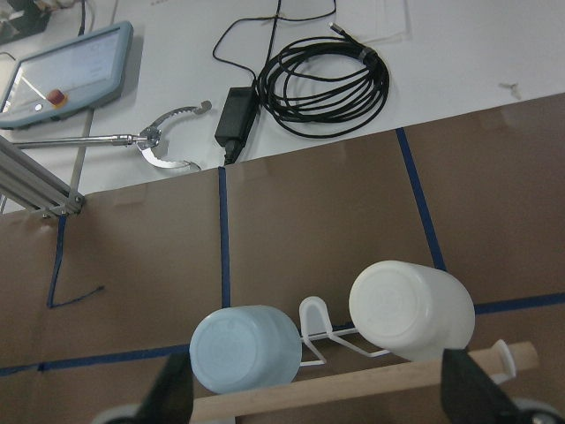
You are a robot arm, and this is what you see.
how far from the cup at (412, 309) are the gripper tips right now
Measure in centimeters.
12.3cm.
